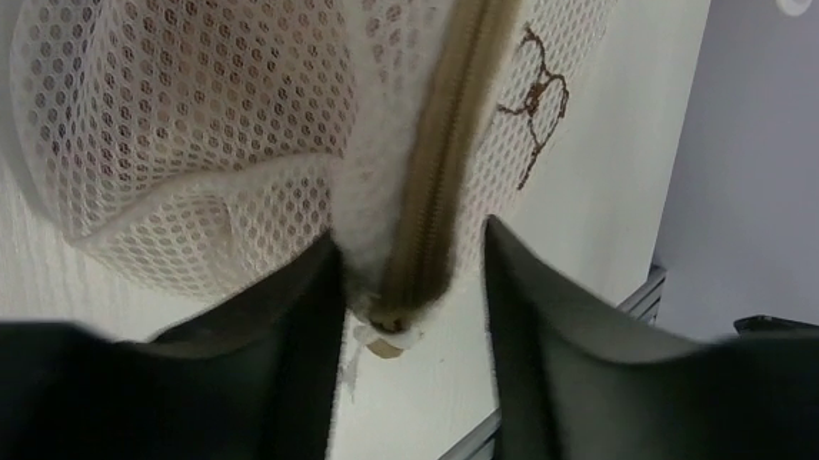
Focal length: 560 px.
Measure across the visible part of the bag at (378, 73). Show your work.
Physical size ≈ 16.9 cm
Edge pixels: (12, 73), (585, 73)
Apparent size = 585 - 12 = 573 px
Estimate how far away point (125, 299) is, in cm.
19.6
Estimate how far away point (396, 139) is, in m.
0.095
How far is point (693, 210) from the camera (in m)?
0.724
